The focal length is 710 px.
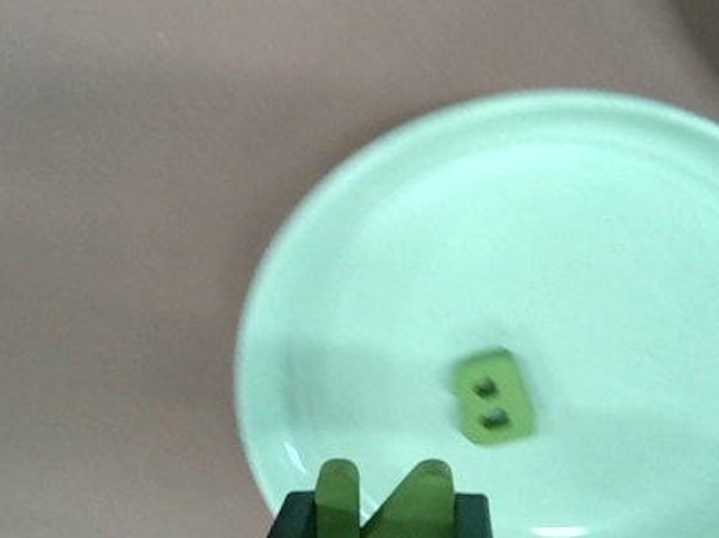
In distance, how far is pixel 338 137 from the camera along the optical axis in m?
0.226

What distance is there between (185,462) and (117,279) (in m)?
0.075

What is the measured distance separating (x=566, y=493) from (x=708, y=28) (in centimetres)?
15.7

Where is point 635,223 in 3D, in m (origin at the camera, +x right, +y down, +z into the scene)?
(0.083, -0.014, 0.207)

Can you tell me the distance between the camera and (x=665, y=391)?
0.222 m

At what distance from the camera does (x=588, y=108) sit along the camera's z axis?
0.597ft

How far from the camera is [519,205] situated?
8.38 inches

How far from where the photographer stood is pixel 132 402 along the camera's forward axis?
27.3cm

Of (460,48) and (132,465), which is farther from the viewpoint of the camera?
(132,465)

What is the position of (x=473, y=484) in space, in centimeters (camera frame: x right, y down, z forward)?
(4.1, 7.7, 24.7)

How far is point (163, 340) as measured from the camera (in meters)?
0.262

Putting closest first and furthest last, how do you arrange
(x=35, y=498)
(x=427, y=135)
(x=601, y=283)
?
1. (x=427, y=135)
2. (x=601, y=283)
3. (x=35, y=498)

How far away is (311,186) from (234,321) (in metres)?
0.057

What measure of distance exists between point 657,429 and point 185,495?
180mm

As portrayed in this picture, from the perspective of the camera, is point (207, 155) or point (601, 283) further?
point (207, 155)

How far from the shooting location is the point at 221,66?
0.227 metres

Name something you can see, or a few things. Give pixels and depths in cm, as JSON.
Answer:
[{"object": "held green letter", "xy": [380, 531], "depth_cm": 15.0}, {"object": "green plate", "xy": [716, 269], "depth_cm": 20.5}]

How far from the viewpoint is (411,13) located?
0.210 meters
